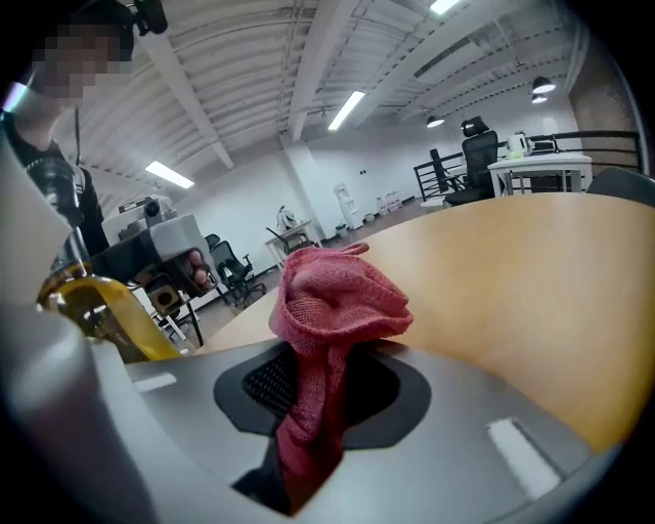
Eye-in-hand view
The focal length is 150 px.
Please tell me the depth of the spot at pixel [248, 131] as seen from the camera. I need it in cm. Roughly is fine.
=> 245 cm
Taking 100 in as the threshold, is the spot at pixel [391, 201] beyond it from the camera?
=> yes
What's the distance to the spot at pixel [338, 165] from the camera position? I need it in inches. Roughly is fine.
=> 151 in
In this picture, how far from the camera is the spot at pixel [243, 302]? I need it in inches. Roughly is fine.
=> 101 in
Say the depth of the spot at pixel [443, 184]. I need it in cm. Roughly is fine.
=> 335 cm
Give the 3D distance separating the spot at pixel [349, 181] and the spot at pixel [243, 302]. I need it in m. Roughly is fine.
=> 3.94 m
